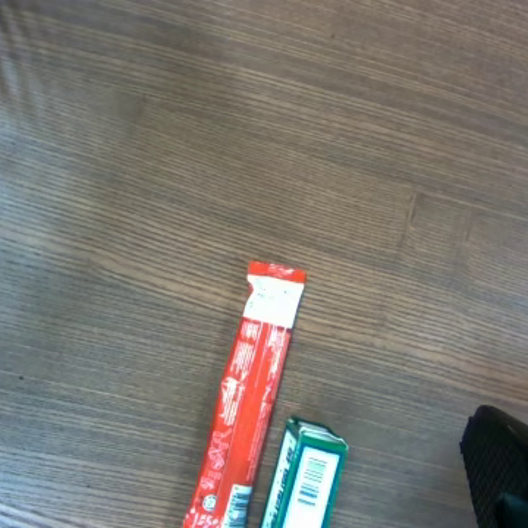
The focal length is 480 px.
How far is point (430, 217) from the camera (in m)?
0.278
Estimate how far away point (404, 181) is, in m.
0.278
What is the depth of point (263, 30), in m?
0.274
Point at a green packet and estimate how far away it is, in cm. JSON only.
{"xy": [313, 449], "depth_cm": 22.4}
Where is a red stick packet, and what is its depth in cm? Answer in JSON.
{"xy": [277, 283], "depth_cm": 25.3}
